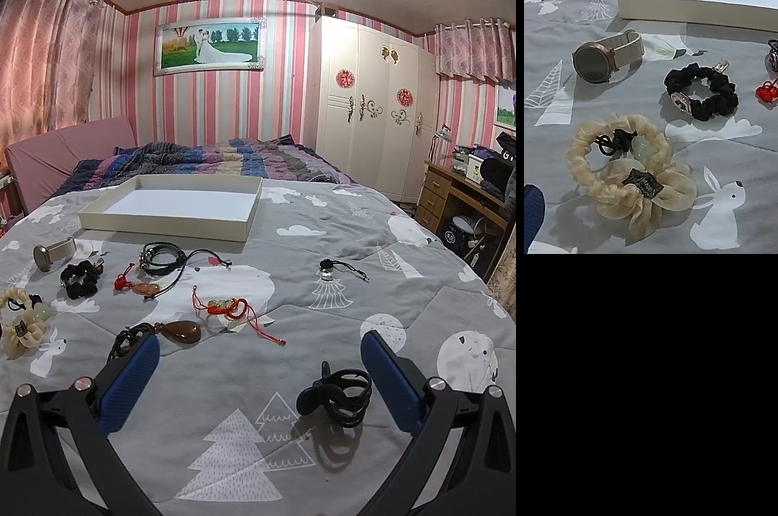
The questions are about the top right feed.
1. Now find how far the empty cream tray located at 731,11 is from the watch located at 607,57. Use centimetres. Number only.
17.3
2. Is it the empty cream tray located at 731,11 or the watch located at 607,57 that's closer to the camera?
watch
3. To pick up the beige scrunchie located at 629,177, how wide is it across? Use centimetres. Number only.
6.2
